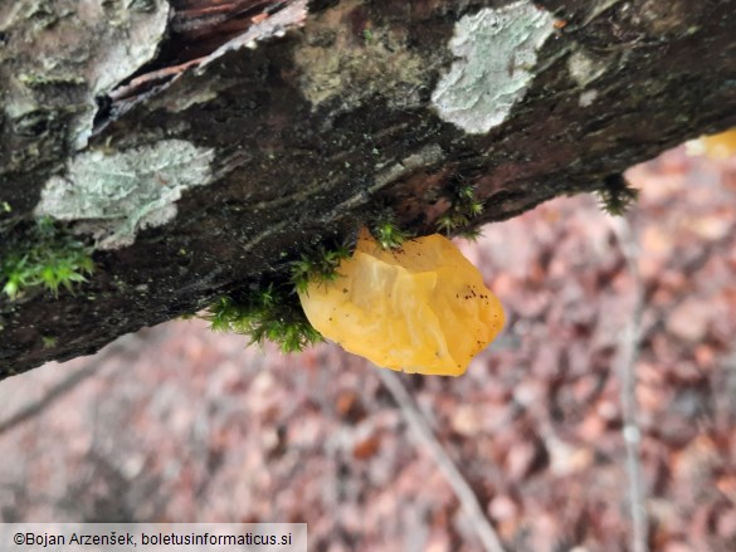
<question>At what distance from the camera does the moss clump at (266,318) appear (centimeters)? Roughly is fine.</question>
<answer>16 cm.</answer>
<question>Identify the one closer to the camera: the gray lichen patch at (125,189) or the yellow jelly fungus at (408,307).</question>
<answer>The gray lichen patch.</answer>
<question>Depth reading at the surface at (232,84) (centimeters)? Roughly is fine.</question>
<answer>13 cm.</answer>
<question>Is the gap between the camera and the surface at (370,150) smaller than 10 cm?</question>
<answer>No.</answer>
